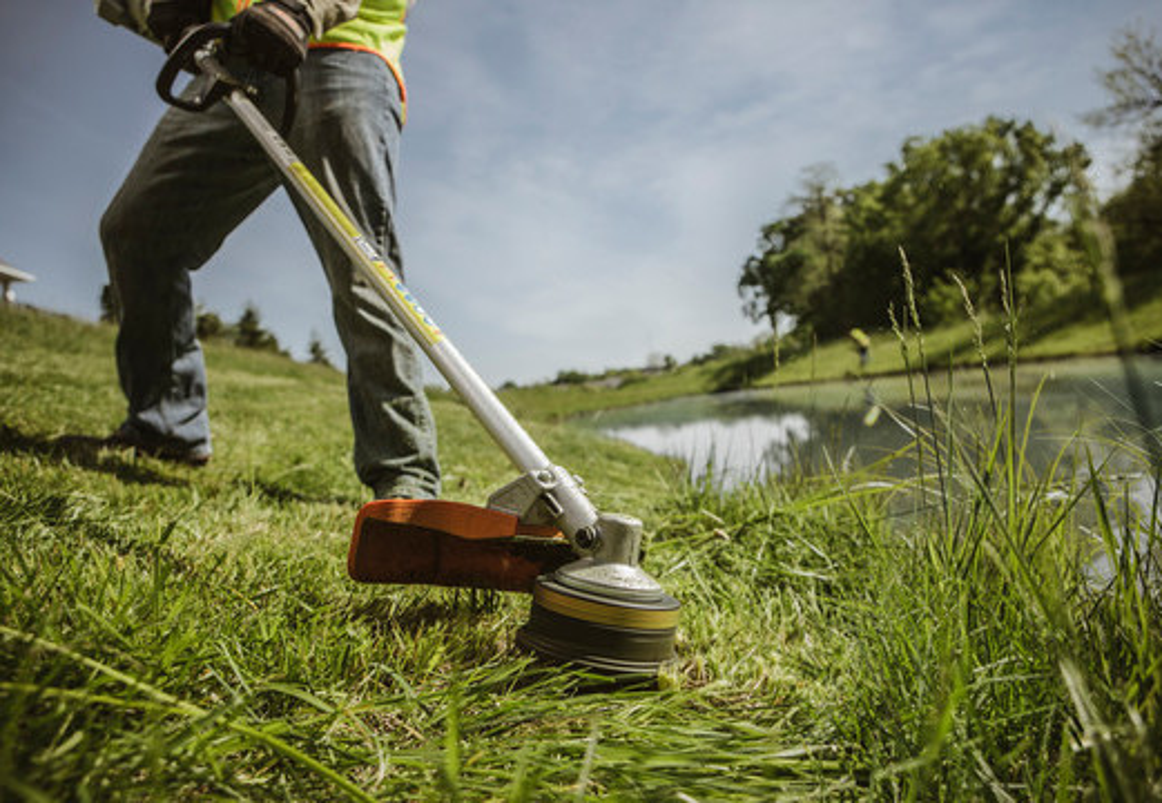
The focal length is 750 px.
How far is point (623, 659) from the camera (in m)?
0.762
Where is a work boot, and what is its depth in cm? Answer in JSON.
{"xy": [157, 447], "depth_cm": 154.9}
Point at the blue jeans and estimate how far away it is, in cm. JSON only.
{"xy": [212, 206], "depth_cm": 144.5}
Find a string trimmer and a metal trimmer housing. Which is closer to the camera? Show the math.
String trimmer: pixel (520, 511), depth ≈ 86.5 cm
Metal trimmer housing: pixel (603, 607), depth ≈ 76.1 cm
Comparison: 76.1 < 86.5
Closer to the camera: metal trimmer housing
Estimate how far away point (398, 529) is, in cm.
86.8
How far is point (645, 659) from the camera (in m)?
0.771
